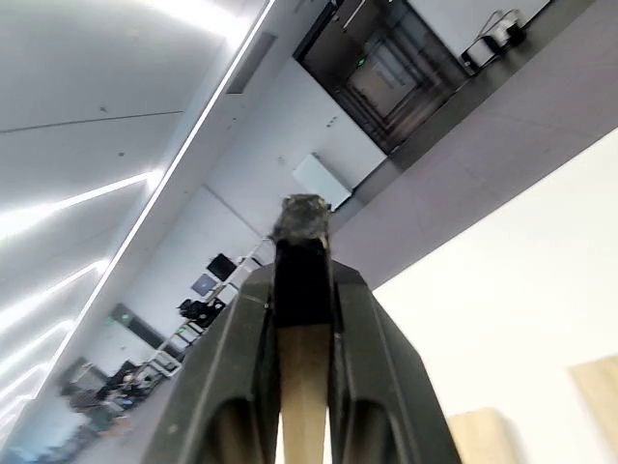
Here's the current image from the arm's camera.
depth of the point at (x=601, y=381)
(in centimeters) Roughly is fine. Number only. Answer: 16
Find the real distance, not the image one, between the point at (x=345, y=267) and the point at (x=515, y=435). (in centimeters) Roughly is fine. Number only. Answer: 19
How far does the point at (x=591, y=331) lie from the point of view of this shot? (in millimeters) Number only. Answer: 190
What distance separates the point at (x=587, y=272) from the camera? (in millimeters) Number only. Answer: 222
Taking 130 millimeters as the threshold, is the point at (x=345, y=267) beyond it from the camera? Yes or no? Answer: no
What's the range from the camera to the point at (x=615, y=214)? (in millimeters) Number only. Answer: 237
